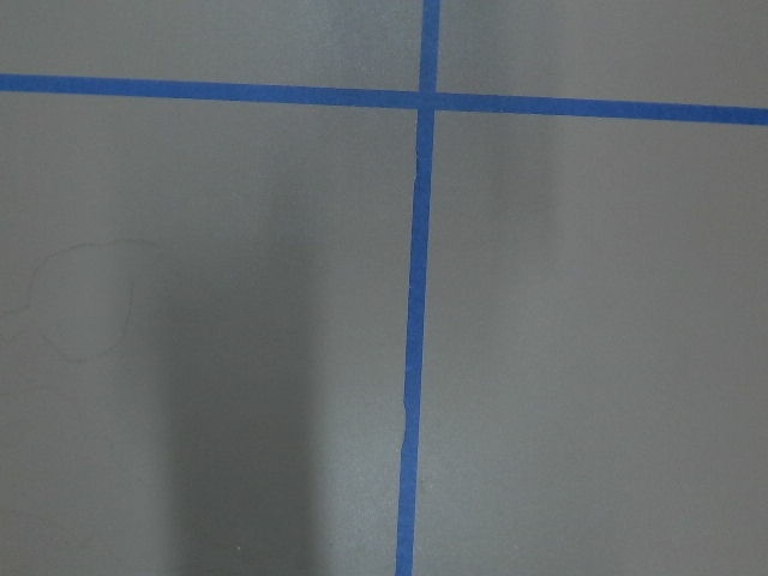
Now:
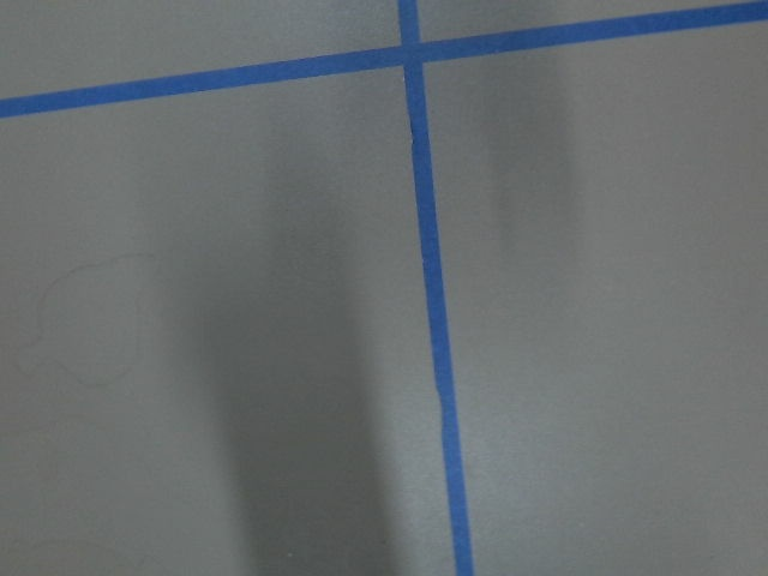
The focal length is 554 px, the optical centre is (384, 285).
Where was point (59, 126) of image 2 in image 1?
[85, 107]
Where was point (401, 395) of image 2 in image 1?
[370, 407]
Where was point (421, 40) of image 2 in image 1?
[437, 90]
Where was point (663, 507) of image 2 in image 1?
[590, 539]
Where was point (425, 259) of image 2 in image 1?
[411, 285]
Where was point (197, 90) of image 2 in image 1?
[224, 97]
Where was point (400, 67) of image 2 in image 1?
[414, 111]
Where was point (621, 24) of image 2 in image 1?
[610, 107]
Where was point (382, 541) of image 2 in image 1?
[330, 544]
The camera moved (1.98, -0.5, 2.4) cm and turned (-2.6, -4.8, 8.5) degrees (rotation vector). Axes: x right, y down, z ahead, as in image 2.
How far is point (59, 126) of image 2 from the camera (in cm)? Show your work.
Same point in image 1: (85, 107)
Lens distortion: small
With the camera's turn undone = (85, 107) rotated by (2.6, 4.8, -8.5) degrees = (115, 129)
Parallax in x = 115 - 59 = 56 px
Pixels from centre = 115 - 384 = -269 px
Depth = (focal length · move right - pixels from centre · move ahead) / parallax = (554 · 1.98 - (-269) · 2.4) / 56 = (1096.92 - (-645.6)) / 56 = 1742.52 / 56 = 31.1 cm
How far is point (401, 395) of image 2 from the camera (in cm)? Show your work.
Same point in image 1: (370, 407)
Lens distortion: small
With the camera's turn undone = (370, 407) rotated by (2.6, 4.8, -8.5) degrees = (432, 379)
Parallax in x = 432 - 401 = 31 px
Pixels from centre = 432 - 384 = 48 px
Depth = (focal length · move right - pixels from centre · move ahead) / parallax = (554 · 1.98 - 48 · 2.4) / 31 = (1096.92 - 115.2) / 31 = 981.72 / 31 = 31.7 cm
